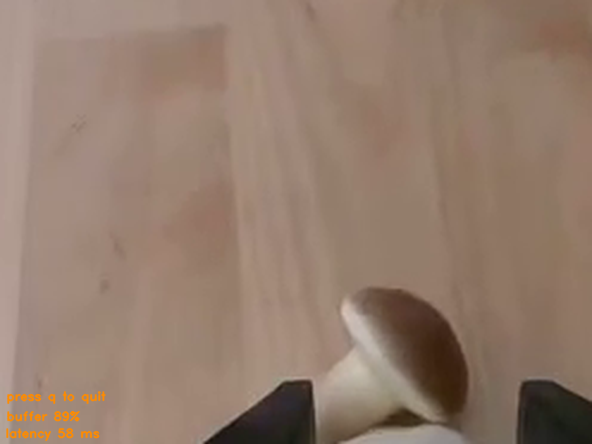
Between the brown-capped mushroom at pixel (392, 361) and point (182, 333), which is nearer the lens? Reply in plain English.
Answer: Comparing how far point (182, 333) and the brown-capped mushroom at pixel (392, 361) are from the camera, the nearer is the brown-capped mushroom at pixel (392, 361).
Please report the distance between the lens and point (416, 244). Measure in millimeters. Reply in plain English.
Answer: Point (416, 244) lies at roughly 169 millimeters from the camera.
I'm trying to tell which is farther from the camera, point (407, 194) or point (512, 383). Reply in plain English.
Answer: Comparing point (512, 383) and point (407, 194), the more distant object is point (407, 194).
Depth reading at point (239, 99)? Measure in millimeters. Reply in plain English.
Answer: In camera coordinates, point (239, 99) has a depth of 194 millimeters.
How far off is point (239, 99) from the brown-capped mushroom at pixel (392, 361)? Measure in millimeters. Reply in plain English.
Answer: The direct distance between the brown-capped mushroom at pixel (392, 361) and point (239, 99) works out to 87 millimeters.
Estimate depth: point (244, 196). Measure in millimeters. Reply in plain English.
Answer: The z-distance from the camera to point (244, 196) is 179 millimeters.
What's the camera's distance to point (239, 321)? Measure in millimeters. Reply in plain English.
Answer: The camera is separated from point (239, 321) by 163 millimeters.
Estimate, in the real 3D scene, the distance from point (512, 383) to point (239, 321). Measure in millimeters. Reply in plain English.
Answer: Between point (512, 383) and point (239, 321), the distance is 58 millimeters.
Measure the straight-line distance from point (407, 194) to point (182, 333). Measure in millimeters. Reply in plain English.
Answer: A straight line from point (407, 194) to point (182, 333) would be 59 millimeters long.
